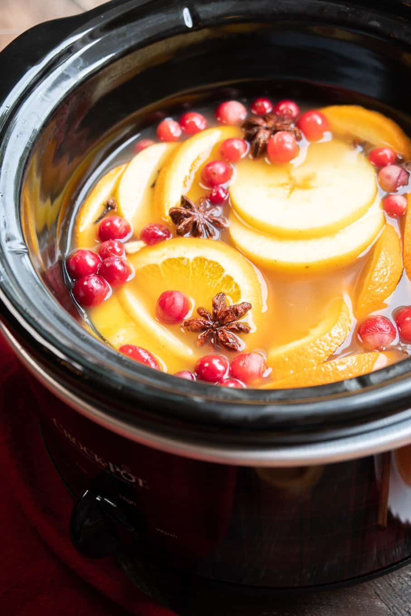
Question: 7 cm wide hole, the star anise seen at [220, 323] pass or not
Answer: Yep

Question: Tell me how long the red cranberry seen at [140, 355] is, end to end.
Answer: 1.8 cm

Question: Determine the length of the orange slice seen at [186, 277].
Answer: 7.5 cm

